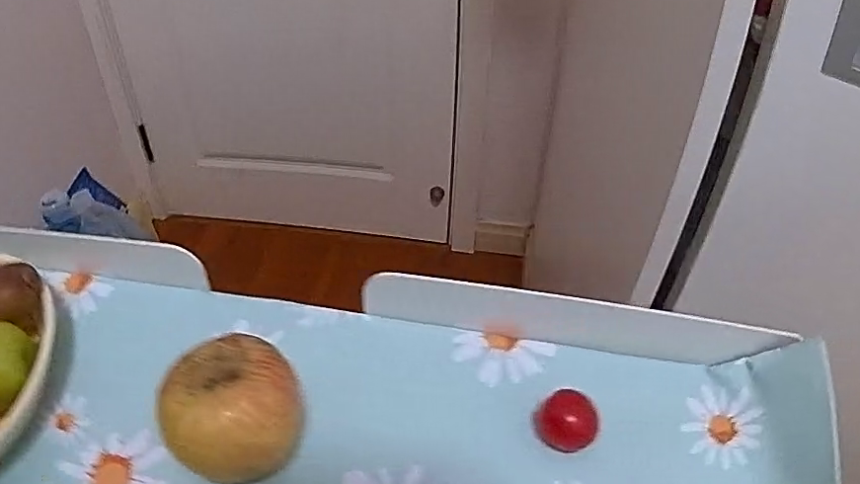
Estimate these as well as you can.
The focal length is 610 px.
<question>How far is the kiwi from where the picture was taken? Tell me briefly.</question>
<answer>322 millimeters, roughly.</answer>
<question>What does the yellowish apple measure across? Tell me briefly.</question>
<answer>Approximately 67 millimeters.</answer>
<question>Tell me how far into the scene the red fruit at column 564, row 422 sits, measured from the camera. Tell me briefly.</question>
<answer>Maybe 285 millimeters.</answer>
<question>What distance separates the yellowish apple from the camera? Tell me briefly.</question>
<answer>About 259 millimeters from the camera.</answer>
